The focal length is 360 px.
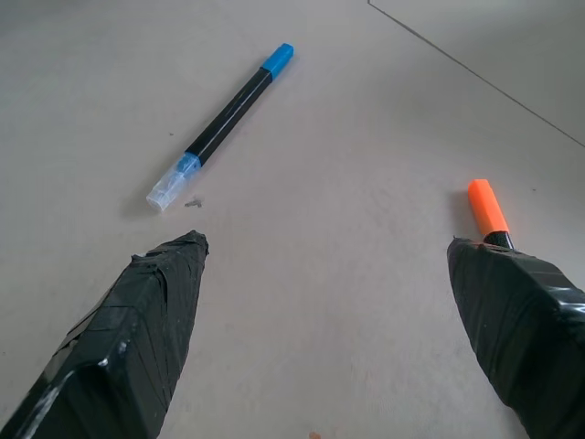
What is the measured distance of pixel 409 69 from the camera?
9.19 inches

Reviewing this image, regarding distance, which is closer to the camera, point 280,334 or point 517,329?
point 517,329

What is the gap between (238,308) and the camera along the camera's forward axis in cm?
15.2

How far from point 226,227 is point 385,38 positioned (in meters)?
0.179

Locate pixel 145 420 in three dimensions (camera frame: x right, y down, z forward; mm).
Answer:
(-25, 35, 63)

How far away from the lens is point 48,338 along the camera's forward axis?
143 mm

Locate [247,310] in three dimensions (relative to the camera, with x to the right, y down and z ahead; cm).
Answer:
(-1.8, 3.8, 15.2)

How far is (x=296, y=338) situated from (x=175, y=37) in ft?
0.703

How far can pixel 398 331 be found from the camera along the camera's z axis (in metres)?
0.149

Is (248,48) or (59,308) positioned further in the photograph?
(248,48)

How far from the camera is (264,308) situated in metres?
0.153

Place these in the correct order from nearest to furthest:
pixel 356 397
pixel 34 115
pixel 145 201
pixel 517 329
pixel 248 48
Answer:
pixel 517 329, pixel 356 397, pixel 145 201, pixel 34 115, pixel 248 48

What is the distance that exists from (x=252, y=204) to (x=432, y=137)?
0.109 meters

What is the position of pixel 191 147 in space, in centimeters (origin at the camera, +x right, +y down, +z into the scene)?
(-5.0, -3.7, 18.6)

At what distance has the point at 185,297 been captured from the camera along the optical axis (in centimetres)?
8.2

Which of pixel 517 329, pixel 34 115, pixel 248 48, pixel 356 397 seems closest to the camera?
pixel 517 329

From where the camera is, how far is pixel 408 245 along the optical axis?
169mm

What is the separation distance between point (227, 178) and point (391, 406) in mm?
126

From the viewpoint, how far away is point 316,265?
0.536 feet

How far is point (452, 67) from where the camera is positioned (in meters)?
0.236

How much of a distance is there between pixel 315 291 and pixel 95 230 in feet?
0.352

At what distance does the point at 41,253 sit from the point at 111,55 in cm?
14.3

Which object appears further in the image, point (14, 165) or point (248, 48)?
point (248, 48)
